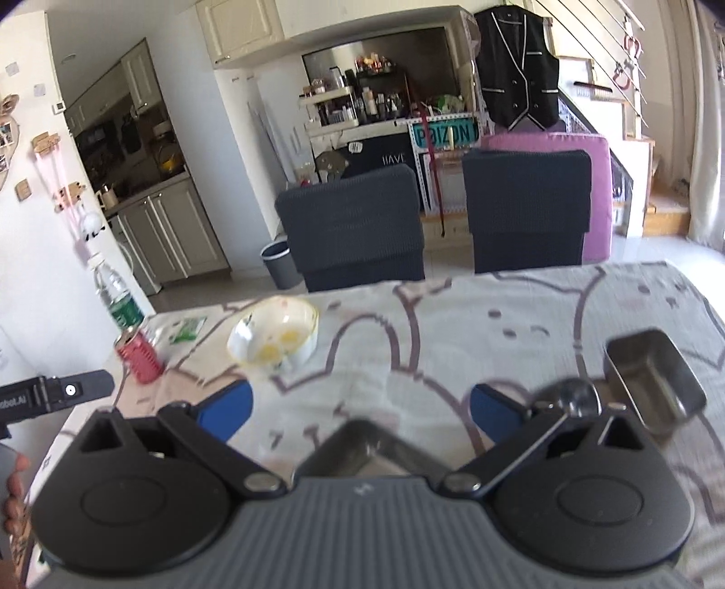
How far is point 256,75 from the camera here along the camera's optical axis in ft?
6.38

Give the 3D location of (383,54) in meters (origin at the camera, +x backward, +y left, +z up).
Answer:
(-1.753, -0.138, 1.665)

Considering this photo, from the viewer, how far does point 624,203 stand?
1.66 metres

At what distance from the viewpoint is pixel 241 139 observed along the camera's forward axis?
73.68 inches

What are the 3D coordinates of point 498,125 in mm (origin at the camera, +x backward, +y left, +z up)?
(-1534, -741, 990)

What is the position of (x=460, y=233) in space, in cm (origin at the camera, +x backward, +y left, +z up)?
(-202.1, -61.5, 46.8)

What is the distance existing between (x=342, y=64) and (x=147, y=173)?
197.4cm

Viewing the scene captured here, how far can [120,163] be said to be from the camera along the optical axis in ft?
7.88

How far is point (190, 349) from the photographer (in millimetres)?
573

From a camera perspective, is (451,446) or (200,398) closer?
(451,446)

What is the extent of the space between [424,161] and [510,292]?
153.6cm

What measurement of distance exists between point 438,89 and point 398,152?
62.8 cm

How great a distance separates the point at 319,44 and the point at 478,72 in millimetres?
1066

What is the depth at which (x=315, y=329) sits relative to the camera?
47.9 centimetres

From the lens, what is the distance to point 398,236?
0.94m

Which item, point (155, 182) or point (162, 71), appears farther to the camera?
point (155, 182)

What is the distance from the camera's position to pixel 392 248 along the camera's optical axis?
3.136ft

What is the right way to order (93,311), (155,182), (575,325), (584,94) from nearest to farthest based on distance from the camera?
(575,325)
(93,311)
(584,94)
(155,182)

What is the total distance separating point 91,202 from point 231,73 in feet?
4.54

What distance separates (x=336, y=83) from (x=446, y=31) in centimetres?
85.4

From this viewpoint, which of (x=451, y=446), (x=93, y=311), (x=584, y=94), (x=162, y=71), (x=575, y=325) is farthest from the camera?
(x=162, y=71)

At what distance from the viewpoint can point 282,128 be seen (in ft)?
7.28

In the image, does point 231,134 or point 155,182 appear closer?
point 231,134
